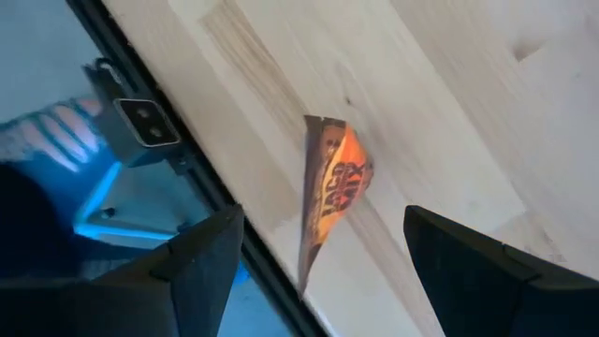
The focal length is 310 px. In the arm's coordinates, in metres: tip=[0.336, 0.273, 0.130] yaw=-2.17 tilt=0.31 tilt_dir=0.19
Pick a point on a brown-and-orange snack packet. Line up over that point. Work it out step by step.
Brown-and-orange snack packet: pixel (332, 191)
Spot straight below the gripper: (343, 182)
Offset right in the picture ≈ -0.006 m
Offset up in the picture ≈ -0.004 m
Picture right, in the arm's axes = (cos(yaw), sin(yaw)) = (cos(-2.17), sin(-2.17)) = (-0.564, -0.826)
Picture up, in the arm's axes = (-sin(yaw), cos(yaw)) = (0.826, -0.564)
Move = offset right · picture right + offset up · picture up = -0.006 · (-0.564, -0.826) + (-0.004) · (0.826, -0.564) = (0.000, 0.007) m
Target = tip + move = (0.336, 0.273) + (0.000, 0.007) = (0.336, 0.280) m
Distance to move = √(0.000² + 0.007²) = 0.007 m
Lined up before moving (within 0.02 m)? 0.007 < 0.02, so yes
